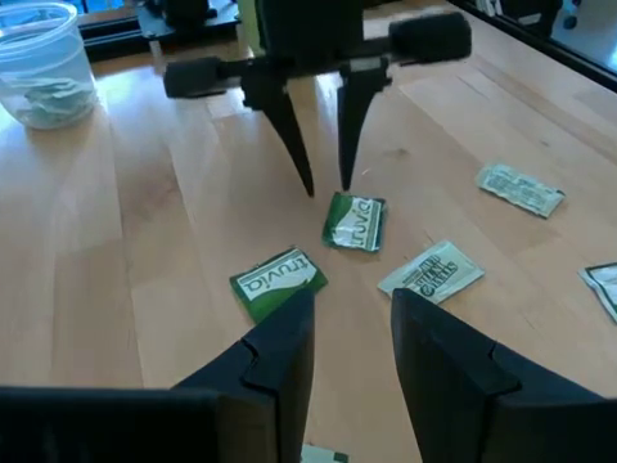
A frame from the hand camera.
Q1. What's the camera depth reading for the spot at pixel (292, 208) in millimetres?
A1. 314

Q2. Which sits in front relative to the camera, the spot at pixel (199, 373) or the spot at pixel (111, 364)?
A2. spot at pixel (199, 373)

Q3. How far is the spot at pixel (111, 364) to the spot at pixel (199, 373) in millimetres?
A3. 202

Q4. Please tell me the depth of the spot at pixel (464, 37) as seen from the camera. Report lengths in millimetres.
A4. 248

